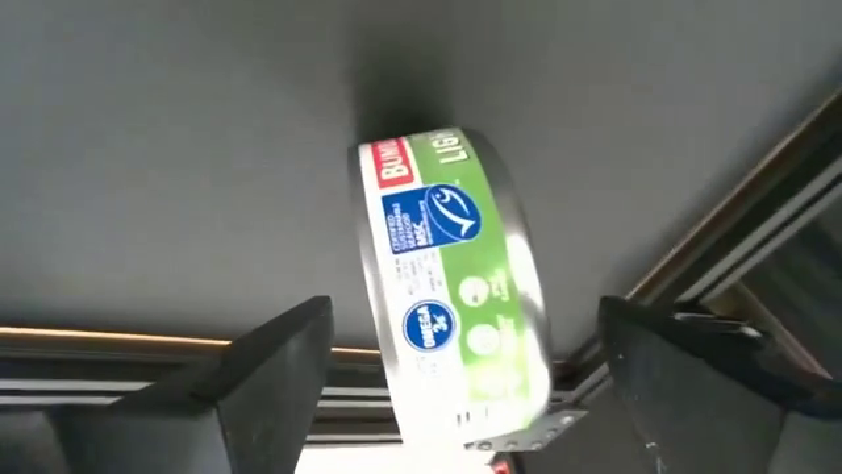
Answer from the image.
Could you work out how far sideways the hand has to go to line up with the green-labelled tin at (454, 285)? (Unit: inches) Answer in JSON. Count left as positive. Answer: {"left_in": 0.1}
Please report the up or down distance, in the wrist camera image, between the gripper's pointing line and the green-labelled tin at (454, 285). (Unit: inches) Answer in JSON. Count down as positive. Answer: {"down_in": -0.4}
